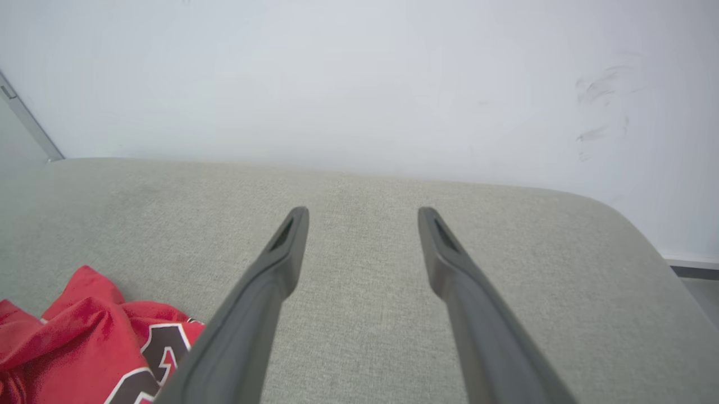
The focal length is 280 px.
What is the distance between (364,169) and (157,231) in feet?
1.35

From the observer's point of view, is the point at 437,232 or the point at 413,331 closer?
the point at 437,232

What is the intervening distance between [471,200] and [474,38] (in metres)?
0.27

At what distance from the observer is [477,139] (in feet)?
1.78

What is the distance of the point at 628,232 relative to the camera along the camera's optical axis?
34.7 centimetres

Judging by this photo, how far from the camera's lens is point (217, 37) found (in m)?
0.52

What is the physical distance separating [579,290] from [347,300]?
9.14 inches

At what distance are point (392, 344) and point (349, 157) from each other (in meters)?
0.45

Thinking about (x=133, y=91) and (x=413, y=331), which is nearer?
(x=413, y=331)

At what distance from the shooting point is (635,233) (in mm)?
348

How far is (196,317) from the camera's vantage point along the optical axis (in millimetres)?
249

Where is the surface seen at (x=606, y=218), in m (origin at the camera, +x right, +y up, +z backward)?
(0.343, -0.027, -0.367)

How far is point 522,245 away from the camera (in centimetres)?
31.3

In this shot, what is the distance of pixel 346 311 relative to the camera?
250 millimetres

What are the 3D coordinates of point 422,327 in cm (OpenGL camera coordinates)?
(5.6, -11.3, -23.8)

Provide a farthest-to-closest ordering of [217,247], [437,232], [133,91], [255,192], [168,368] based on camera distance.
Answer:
[133,91]
[255,192]
[217,247]
[168,368]
[437,232]

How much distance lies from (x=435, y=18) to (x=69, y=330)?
22.75 inches

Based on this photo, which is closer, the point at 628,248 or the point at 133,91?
the point at 628,248

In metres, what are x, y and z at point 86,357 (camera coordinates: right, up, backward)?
(-0.198, -0.116, -0.187)

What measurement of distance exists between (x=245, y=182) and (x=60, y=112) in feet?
2.43

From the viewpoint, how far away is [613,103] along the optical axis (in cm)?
45.8

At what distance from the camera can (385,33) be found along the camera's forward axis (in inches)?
18.38

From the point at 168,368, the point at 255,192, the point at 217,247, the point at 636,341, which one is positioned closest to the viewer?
the point at 168,368
